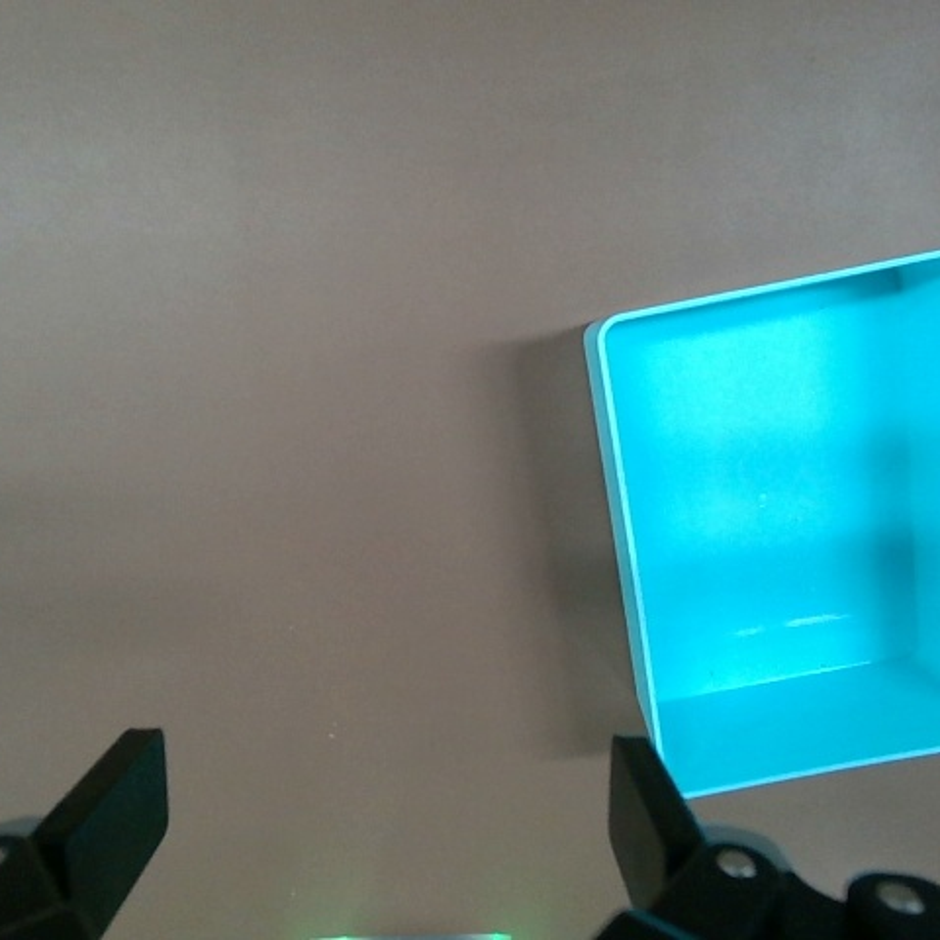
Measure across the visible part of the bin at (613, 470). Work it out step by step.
True size ≈ 33.0 cm
Edge pixels: (800, 279), (872, 765)
Size in pixels = √((872 - 800)² + (765 - 279)²) = 491 px
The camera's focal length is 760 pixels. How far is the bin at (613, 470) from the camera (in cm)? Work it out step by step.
Depth = focal length × true size / size in pixels = 760 × 33.0 / 491 = 51.1 cm
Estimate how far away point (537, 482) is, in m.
0.551
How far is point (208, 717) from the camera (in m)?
0.593
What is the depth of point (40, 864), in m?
0.110
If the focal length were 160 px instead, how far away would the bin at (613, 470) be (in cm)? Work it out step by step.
Depth = focal length × true size / size in pixels = 160 × 33.0 / 491 = 10.8 cm
